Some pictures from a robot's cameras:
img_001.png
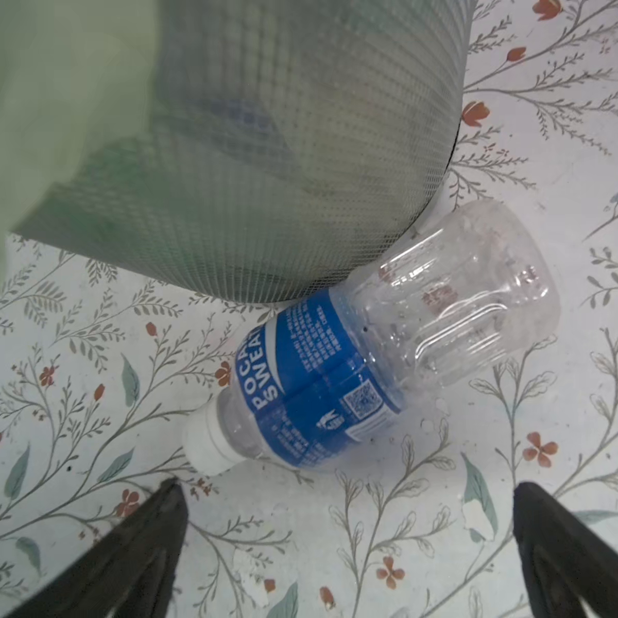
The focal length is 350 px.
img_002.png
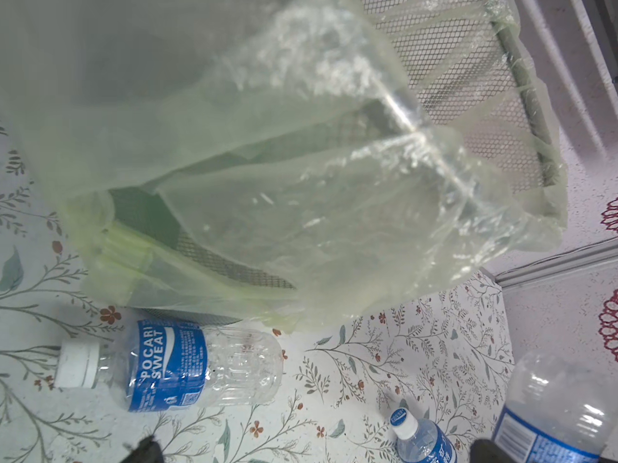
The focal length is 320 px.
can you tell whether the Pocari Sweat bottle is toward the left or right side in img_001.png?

right

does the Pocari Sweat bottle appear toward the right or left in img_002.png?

left

